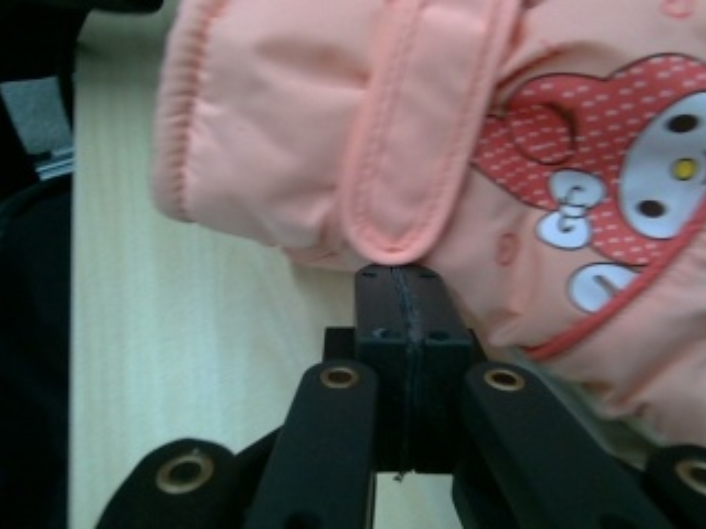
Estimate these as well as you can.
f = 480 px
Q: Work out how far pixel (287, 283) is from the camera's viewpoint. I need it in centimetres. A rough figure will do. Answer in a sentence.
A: The camera is separated from pixel (287, 283) by 18 cm.
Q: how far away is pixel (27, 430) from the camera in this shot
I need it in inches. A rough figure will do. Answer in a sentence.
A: From the viewpoint of this photo, pixel (27, 430) is 9 in away.
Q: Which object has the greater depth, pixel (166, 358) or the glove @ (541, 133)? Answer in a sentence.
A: Of pixel (166, 358) and the glove @ (541, 133), the one sitting further away is pixel (166, 358).
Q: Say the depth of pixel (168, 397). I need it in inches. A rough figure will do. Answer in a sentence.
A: The depth of pixel (168, 397) is 6 in.
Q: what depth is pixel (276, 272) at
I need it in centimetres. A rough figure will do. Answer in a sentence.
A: The range from the camera to pixel (276, 272) is 19 cm.
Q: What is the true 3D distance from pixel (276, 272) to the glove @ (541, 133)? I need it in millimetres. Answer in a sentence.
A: In the real scene, pixel (276, 272) and the glove @ (541, 133) are separated by 114 mm, point to point.
